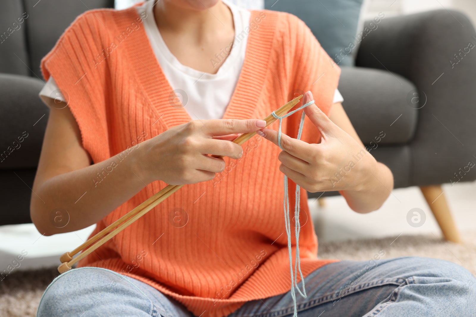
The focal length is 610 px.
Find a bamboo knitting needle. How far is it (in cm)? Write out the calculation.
Location: (147, 205)
Endpoints: (58, 269), (302, 96)
Apparent span = √((302 - 58)² + (269 - 96)²) = 299 px
Actual span ≈ 33.0 cm
Distance = focal length · actual span / apparent span = 610 · 33.0 / 299 = 67.3 cm
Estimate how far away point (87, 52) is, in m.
0.763
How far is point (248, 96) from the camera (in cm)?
77.3
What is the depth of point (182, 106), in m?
0.767
